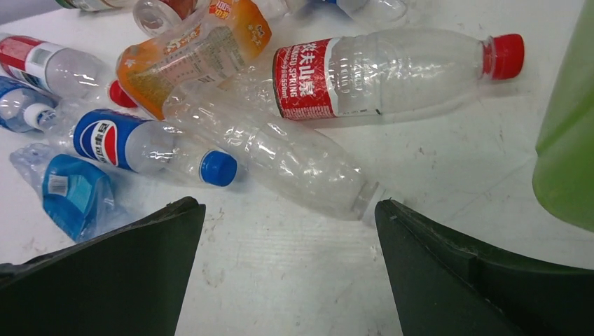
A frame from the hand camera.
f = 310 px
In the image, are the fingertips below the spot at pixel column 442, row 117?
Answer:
yes
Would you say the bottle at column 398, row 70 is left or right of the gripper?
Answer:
right
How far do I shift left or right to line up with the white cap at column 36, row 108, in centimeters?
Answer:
31.3 left
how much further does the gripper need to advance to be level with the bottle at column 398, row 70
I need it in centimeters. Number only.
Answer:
13.0
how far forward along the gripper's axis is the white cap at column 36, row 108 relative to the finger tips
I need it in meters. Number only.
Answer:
0.209
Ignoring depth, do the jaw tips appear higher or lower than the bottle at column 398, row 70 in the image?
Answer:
lower
